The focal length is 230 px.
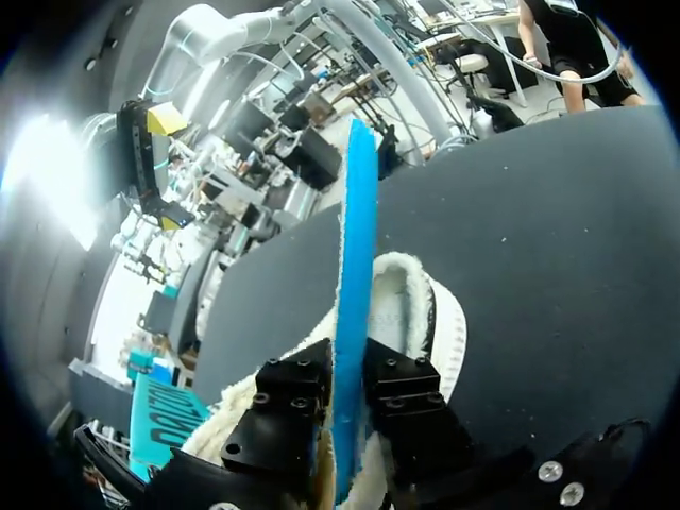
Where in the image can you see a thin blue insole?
(353, 267)

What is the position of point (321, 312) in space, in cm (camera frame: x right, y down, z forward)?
(-2.6, 5.4, 23.0)

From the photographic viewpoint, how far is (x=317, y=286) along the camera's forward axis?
25.7 cm

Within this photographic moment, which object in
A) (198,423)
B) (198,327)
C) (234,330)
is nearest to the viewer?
(198,423)

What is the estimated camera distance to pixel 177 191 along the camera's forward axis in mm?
1302

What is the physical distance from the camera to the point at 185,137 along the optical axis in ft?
11.808

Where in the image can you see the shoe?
[425,320]

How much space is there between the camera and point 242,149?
195.2cm

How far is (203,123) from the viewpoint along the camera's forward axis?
3814mm

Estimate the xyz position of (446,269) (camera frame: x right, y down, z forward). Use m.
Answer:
(0.076, 0.006, 0.158)

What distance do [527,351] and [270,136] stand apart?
2500mm

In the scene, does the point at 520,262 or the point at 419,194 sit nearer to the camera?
the point at 520,262

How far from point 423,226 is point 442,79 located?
2734mm

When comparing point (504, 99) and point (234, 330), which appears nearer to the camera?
point (234, 330)

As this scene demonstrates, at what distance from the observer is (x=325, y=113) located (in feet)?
12.148

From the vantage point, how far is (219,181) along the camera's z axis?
1765 mm

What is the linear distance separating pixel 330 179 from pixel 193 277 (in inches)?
60.45

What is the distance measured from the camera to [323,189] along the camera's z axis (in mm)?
2208

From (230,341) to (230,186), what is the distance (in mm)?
1946
